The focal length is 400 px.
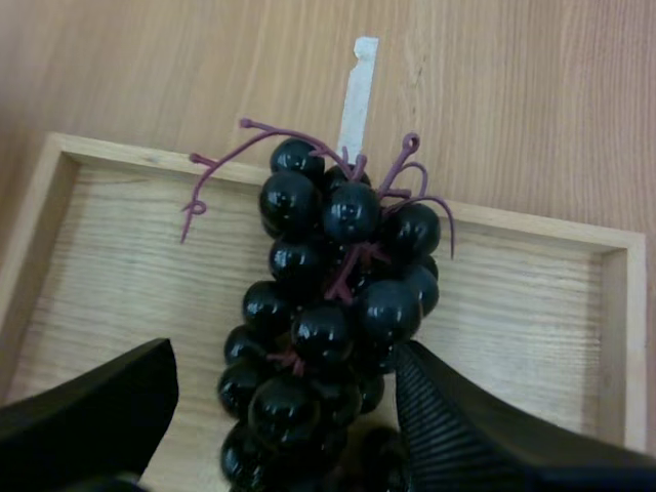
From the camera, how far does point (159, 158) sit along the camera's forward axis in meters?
0.170

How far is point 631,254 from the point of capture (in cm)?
16.2

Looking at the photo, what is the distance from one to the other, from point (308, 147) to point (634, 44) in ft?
0.639

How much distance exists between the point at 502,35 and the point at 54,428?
245 millimetres

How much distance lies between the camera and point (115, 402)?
8.6 centimetres

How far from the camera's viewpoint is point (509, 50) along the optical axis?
0.207 m

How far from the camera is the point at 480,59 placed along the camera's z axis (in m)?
0.206

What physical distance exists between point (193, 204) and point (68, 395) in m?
0.108

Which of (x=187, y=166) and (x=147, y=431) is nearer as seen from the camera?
(x=147, y=431)

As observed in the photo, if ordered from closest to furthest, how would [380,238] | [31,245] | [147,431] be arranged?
1. [147,431]
2. [380,238]
3. [31,245]

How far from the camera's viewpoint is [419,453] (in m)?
0.092

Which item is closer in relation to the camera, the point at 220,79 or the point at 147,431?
the point at 147,431

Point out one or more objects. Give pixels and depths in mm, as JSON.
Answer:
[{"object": "tray", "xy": [533, 228], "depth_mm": 164}, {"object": "grapes", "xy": [334, 309], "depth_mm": 124}]

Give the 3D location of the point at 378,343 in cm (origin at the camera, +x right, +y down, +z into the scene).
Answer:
(1.5, 3.0, 12.5)

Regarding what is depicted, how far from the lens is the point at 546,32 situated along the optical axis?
20.9 cm

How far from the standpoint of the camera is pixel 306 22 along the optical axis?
21.0cm

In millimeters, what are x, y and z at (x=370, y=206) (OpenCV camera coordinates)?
(13, -14, 129)

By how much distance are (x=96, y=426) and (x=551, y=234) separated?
6.62 inches
